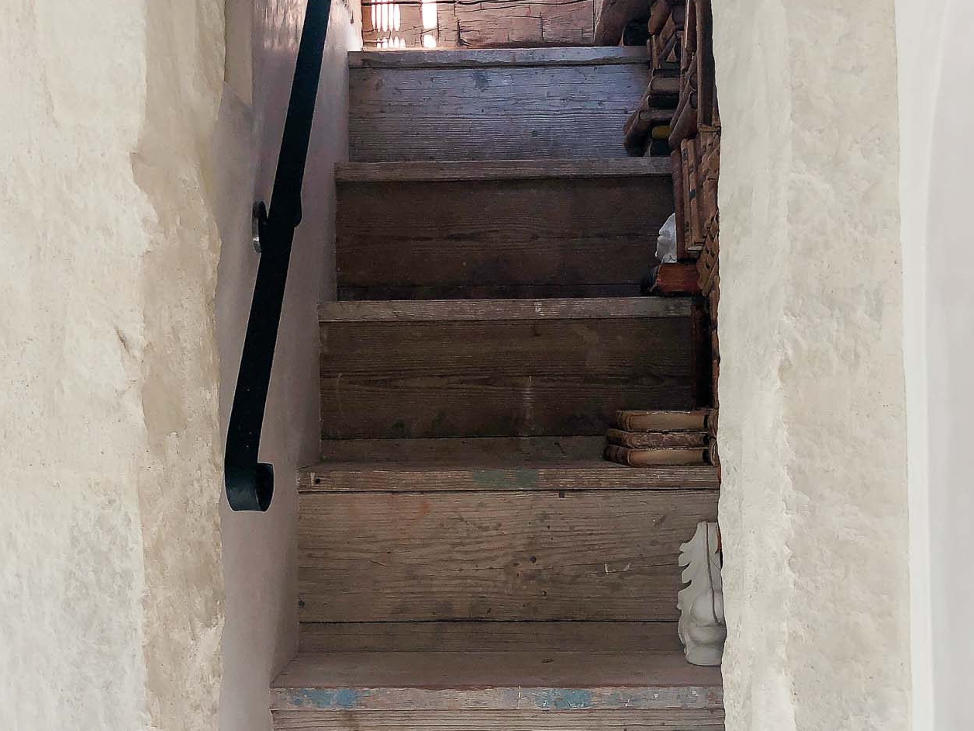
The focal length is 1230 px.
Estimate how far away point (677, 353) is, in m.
2.38
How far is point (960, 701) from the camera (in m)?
1.11
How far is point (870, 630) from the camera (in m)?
1.17
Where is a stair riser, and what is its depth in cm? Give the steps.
Location: (494, 556)
Opposite edges: (299, 562), (713, 515)
Size in the image = √((713 - 299)² + (562 - 515)²) = 417 px
Real size ≈ 69.7 cm
Distance = focal length · real size / size in the image = 1230 · 69.7 / 417 = 205.6 cm
